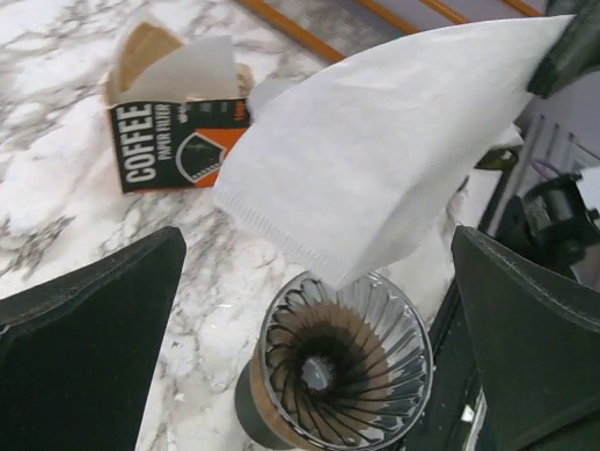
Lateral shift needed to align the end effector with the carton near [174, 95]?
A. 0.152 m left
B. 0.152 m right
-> A. 0.152 m left
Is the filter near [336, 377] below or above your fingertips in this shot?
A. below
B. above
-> A. below
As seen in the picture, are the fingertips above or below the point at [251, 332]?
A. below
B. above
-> B. above
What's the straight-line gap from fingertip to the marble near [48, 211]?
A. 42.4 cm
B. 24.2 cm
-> A. 42.4 cm
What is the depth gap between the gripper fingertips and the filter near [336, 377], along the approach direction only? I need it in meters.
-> 0.020 m
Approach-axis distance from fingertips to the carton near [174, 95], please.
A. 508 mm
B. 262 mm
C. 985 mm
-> B. 262 mm
